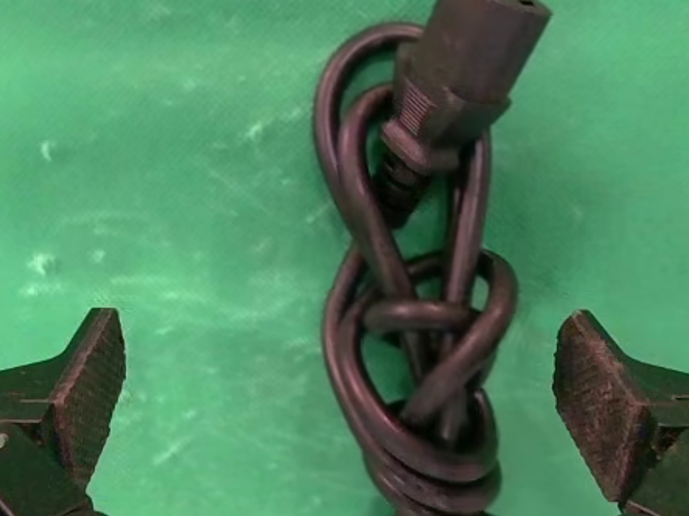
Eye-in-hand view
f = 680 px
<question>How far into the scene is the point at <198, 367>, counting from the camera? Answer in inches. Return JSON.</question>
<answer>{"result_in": 7.6}</answer>
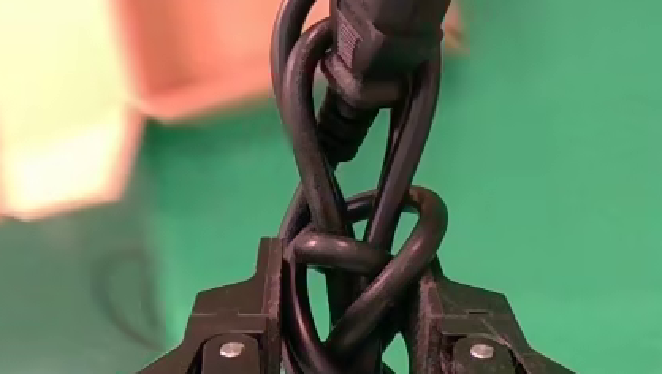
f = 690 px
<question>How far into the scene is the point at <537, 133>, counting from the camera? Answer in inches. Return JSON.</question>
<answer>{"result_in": 15.0}</answer>
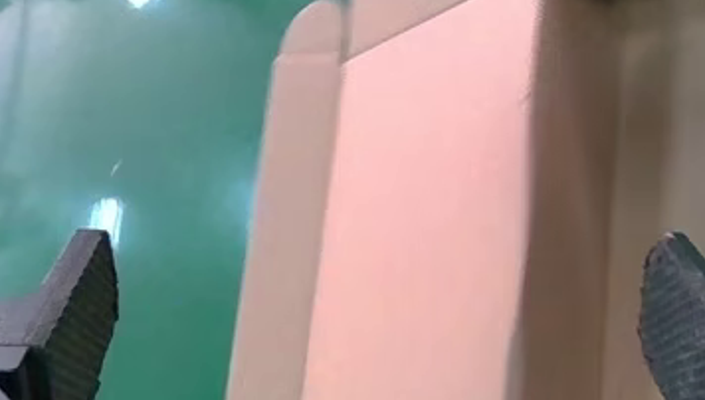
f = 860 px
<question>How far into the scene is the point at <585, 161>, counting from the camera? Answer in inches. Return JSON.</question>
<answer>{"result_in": 14.0}</answer>
